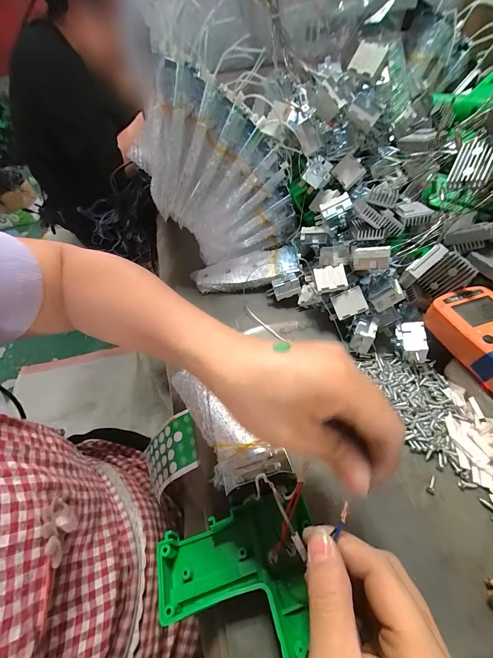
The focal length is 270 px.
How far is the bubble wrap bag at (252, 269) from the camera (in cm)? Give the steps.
Opposite edges: (196, 288), (298, 256)
Real span ≈ 15.9 cm
Apparent span = sqrt((298 - 196)^2 + (288 - 256)^2) = 107 px
Distance from the camera = focal length * real span / apparent span = 270 * 15.9 / 107 = 40.1 cm
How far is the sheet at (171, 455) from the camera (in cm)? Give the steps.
Opposite edges: (187, 410), (159, 501)
Real span ≈ 10.1 cm
Apparent span = sqrt((187 - 159)^2 + (501 - 410)^2) = 95 px
Distance from the camera = focal length * real span / apparent span = 270 * 10.1 / 95 = 28.7 cm
